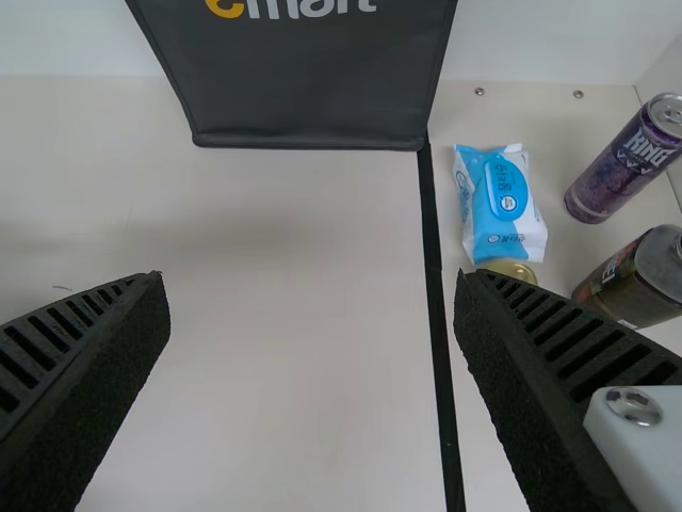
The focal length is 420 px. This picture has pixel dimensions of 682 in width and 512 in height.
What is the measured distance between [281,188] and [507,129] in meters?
0.314

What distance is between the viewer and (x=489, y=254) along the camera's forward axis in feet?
1.506

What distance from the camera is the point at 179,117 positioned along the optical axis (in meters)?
0.562

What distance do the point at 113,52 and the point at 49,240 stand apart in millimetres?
269

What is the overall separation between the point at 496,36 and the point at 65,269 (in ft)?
1.957

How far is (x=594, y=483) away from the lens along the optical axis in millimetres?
55

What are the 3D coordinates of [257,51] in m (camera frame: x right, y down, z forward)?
(-0.084, -0.202, 0.413)

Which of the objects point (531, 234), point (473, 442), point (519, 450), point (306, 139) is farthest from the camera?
point (306, 139)

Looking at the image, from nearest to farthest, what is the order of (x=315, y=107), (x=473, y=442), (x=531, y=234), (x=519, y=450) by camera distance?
(x=519, y=450), (x=473, y=442), (x=531, y=234), (x=315, y=107)

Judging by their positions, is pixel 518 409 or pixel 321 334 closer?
pixel 518 409

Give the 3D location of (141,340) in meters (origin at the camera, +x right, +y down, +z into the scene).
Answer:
(-0.047, 0.020, 0.098)

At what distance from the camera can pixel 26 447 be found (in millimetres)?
61

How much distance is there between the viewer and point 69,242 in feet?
1.578

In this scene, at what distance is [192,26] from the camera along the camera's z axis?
1.275 ft

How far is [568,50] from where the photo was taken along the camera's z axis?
1.820ft

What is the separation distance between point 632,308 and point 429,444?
0.224 metres

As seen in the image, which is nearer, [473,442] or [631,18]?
[473,442]

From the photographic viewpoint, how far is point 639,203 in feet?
1.695

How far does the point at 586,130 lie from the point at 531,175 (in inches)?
4.68

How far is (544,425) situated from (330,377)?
1.214ft

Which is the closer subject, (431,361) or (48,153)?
(431,361)

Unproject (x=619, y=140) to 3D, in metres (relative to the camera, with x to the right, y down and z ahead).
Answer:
(0.274, -0.114, 0.408)

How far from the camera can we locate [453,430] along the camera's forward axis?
0.404m
